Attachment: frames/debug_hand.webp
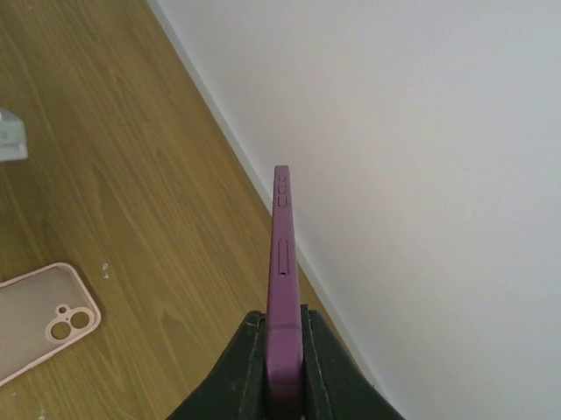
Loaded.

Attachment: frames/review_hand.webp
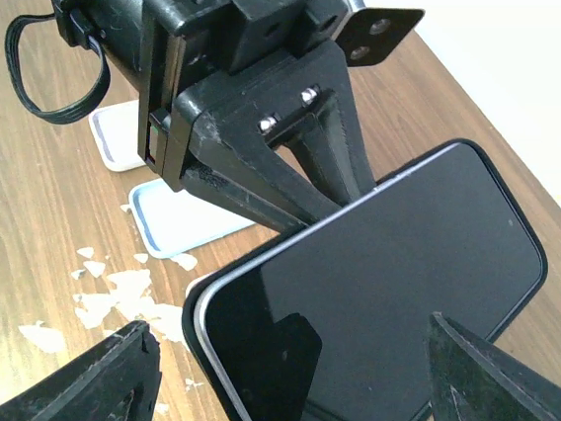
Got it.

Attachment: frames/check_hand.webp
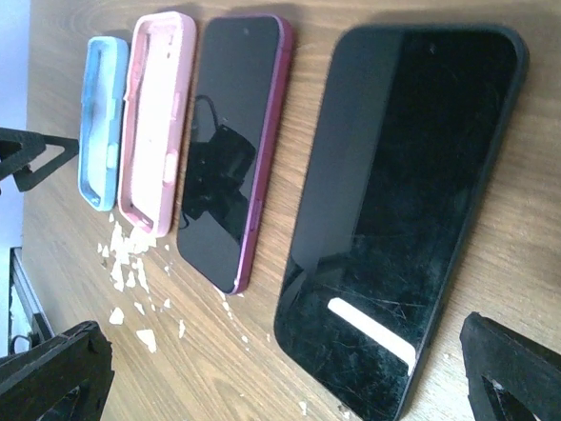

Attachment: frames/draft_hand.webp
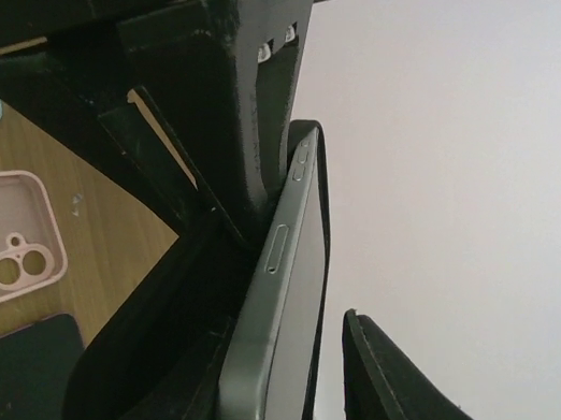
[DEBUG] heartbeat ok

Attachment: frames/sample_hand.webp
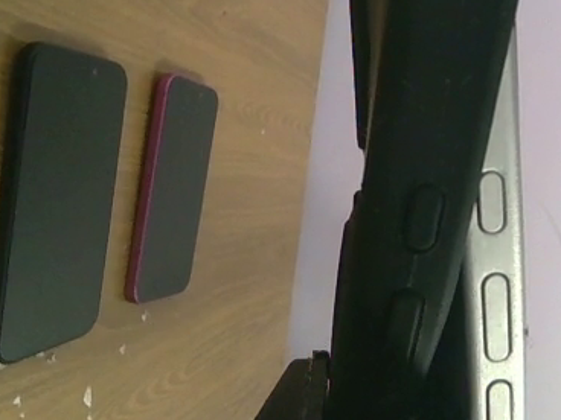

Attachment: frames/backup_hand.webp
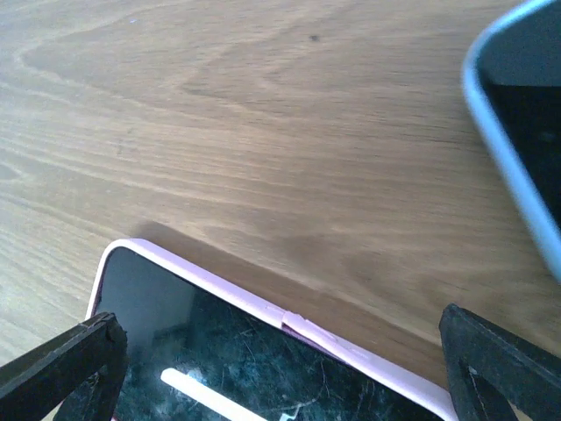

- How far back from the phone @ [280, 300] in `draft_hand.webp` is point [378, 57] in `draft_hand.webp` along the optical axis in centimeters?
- 39.7 centimeters.
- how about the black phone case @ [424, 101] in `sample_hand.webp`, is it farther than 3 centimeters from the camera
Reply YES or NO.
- YES.
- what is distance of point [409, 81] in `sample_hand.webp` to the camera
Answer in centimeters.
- 5.9 centimeters.
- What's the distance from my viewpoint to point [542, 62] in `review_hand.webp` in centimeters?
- 44.7 centimeters.
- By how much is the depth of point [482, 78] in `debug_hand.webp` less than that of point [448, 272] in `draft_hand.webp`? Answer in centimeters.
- 13.9 centimeters.
